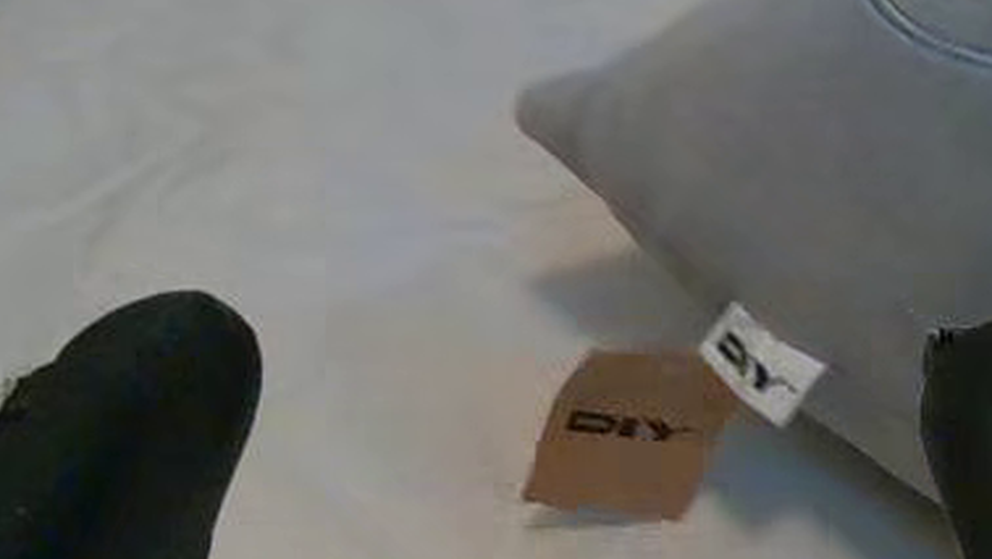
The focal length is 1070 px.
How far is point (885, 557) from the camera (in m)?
0.248
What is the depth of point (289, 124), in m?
0.410
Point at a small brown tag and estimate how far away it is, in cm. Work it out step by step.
Position in the image: (636, 418)
Opposite edges: (554, 404), (707, 466)
Apparent size = √((707 - 554)² + (466 - 404)²) = 165 px
Physical size ≈ 4.0 cm
Distance = focal length · physical size / apparent size = 1070 · 4.0 / 165 = 25.9 cm
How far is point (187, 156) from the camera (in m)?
0.403
